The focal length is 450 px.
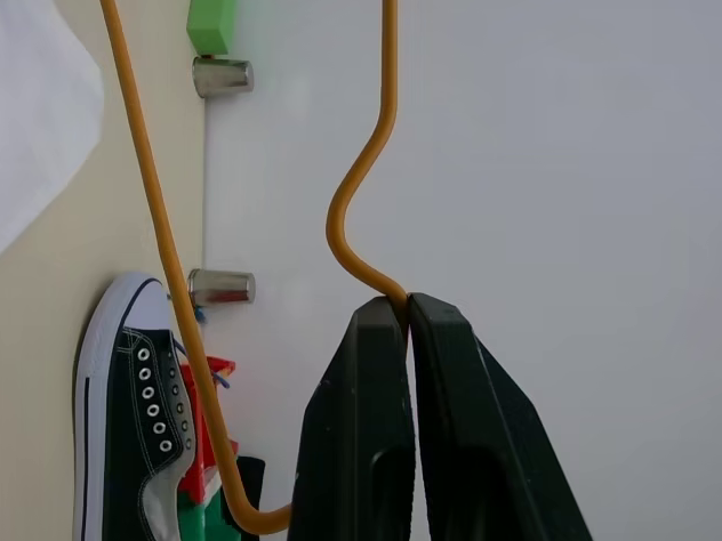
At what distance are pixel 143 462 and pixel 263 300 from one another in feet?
1.025

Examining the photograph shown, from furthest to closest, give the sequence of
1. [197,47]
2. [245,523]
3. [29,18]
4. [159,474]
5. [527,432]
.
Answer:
[197,47], [159,474], [29,18], [245,523], [527,432]

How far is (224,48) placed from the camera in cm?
63.4

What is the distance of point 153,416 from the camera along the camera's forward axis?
40.7 cm

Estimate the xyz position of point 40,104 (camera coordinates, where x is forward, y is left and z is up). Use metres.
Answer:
(0.310, 0.225, 0.117)

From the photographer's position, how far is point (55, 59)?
1.069ft

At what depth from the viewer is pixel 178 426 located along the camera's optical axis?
1.376ft

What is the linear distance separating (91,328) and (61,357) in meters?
0.032

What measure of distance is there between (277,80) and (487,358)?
2.290ft

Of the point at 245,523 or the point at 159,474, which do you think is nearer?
the point at 245,523

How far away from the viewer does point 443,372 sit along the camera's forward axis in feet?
0.220

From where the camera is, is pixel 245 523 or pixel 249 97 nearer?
pixel 245 523

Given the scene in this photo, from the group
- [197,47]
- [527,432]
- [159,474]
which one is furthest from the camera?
[197,47]

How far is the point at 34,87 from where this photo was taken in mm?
305

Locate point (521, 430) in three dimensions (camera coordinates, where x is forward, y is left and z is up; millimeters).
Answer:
(61, -22, -22)

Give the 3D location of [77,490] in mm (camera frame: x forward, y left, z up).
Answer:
(369, 236, -183)

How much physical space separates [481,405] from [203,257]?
67.8 cm

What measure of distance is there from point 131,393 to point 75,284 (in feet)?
0.344

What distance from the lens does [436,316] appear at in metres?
0.082

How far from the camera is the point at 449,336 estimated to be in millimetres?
75

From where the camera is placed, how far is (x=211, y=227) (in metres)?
0.689

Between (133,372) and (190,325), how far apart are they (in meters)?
0.317

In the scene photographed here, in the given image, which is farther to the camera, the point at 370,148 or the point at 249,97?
the point at 249,97
